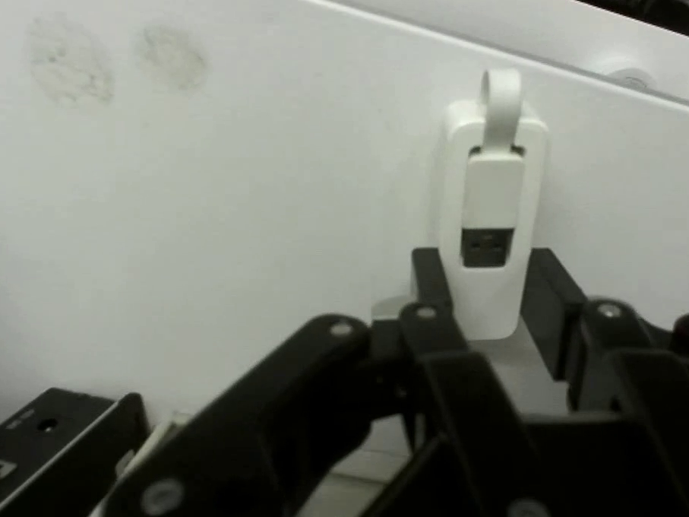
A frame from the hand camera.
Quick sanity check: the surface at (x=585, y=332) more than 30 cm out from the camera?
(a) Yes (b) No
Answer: b
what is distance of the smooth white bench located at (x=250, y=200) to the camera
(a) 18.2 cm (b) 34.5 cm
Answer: a
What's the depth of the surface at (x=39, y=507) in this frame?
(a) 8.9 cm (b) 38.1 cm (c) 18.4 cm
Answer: c
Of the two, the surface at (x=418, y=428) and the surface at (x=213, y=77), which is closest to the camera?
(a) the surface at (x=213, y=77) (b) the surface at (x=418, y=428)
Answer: b
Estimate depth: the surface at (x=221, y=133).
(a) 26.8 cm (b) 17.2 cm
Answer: b
